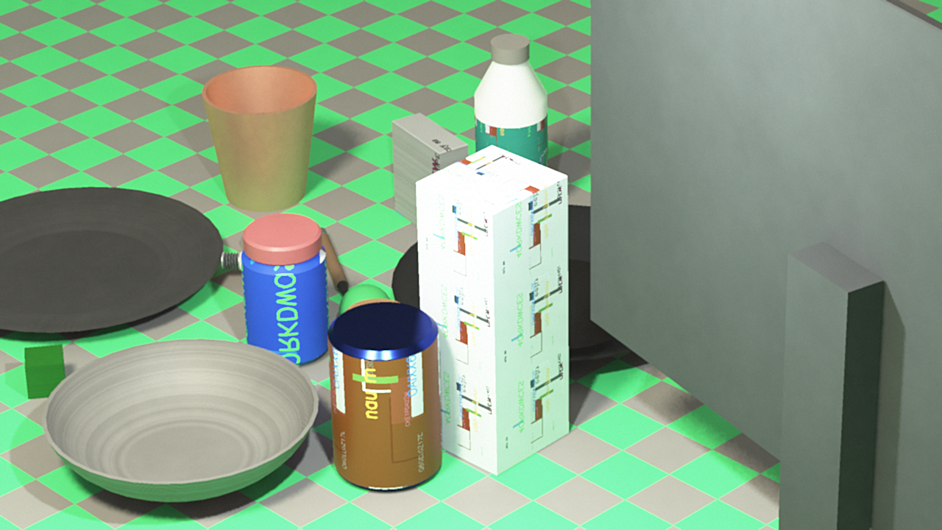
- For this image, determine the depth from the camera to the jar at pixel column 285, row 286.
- around 6.9 feet
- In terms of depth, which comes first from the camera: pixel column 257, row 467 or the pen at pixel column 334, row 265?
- pixel column 257, row 467
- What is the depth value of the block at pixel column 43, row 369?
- around 6.8 feet
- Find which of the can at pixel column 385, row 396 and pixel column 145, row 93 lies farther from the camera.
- pixel column 145, row 93
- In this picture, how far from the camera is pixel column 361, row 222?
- around 7.6 feet
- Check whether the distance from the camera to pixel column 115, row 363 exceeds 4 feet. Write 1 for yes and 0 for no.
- 1
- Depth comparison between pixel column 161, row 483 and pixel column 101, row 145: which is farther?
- pixel column 101, row 145
